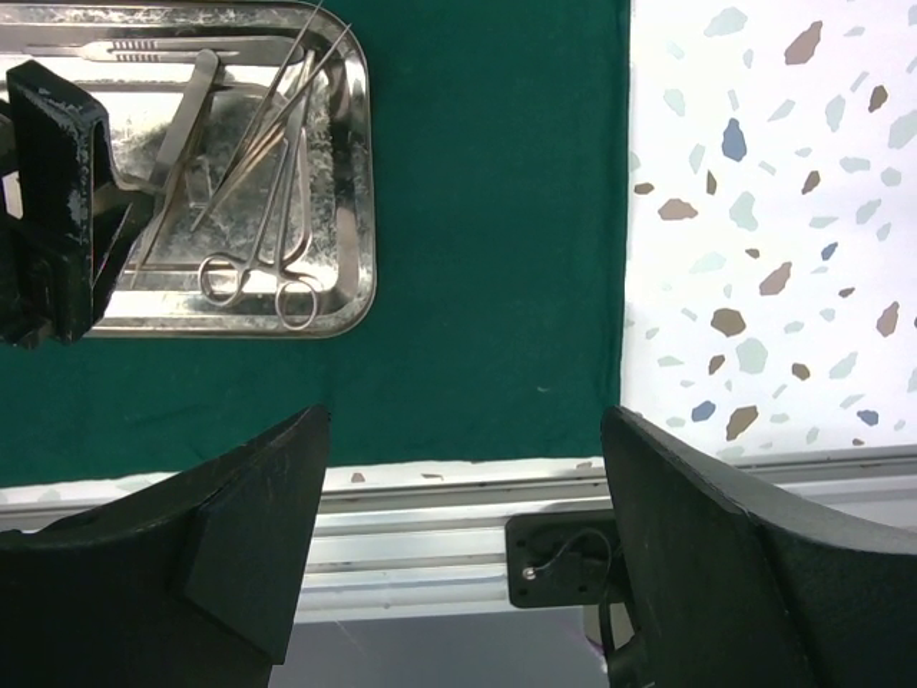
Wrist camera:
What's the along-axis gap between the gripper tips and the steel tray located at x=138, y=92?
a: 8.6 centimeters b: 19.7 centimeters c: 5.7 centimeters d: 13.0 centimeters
b
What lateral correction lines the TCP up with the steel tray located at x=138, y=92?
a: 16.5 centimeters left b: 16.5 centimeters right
a
